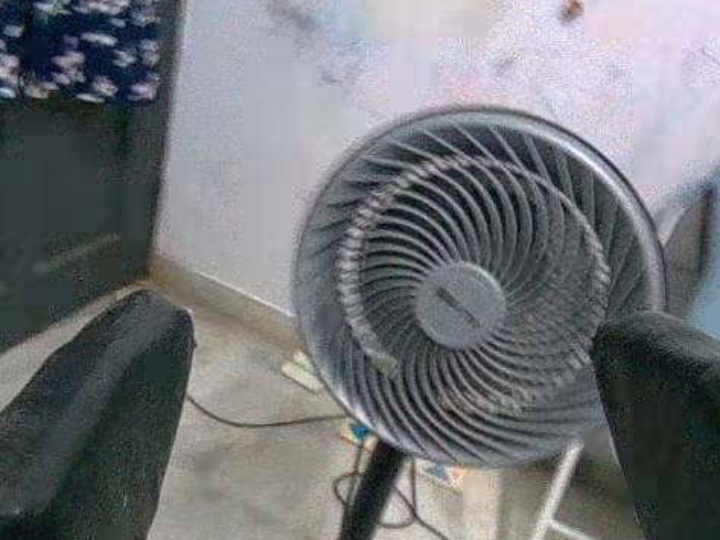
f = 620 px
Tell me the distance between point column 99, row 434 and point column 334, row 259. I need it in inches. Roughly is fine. Estimated: 16 inches.
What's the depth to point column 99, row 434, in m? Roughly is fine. Its depth is about 0.06 metres.
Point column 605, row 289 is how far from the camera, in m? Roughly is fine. Depth: 0.42 metres.
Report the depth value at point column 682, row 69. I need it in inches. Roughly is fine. The camera is 41 inches from point column 682, row 69.
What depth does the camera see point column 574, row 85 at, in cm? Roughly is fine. Depth: 110 centimetres.
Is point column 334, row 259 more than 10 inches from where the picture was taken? yes
